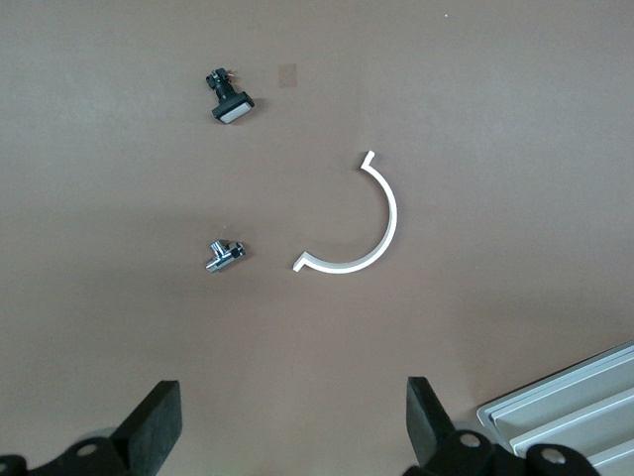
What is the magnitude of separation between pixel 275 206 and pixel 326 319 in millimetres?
185

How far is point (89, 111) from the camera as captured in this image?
0.53m

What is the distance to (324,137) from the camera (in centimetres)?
52.3

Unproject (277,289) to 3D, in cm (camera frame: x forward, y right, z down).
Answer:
(57.2, -6.3, 6.9)

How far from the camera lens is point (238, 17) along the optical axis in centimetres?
49.5

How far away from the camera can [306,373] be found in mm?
599

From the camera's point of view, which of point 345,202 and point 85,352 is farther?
point 85,352

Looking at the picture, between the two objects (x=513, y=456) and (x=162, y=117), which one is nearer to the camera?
(x=513, y=456)

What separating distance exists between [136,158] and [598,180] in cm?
64.2

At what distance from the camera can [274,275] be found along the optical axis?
1.861 ft

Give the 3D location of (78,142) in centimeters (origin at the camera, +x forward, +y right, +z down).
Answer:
(53.7, -34.1, -14.1)

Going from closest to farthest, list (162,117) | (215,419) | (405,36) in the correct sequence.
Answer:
(405,36) < (162,117) < (215,419)

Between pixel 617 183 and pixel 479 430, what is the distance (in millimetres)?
418

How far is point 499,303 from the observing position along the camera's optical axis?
0.56 metres

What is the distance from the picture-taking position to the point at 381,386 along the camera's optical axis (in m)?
0.60

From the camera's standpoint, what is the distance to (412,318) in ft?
1.88

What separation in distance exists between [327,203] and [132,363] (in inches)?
15.80

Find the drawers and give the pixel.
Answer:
(575,411)
